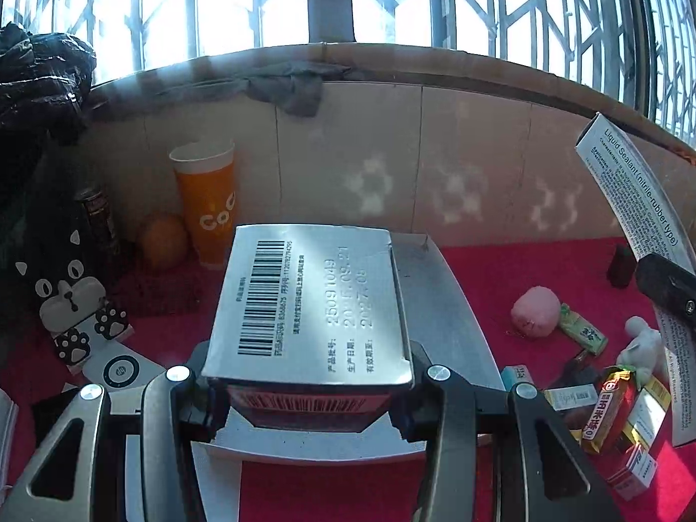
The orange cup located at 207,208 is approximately 7.0 centimeters in width.
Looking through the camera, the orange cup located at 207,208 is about 36.8 centimeters away.
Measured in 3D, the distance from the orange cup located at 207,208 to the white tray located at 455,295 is 31.6 centimeters.
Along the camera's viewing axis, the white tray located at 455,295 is 32.1 centimeters out.
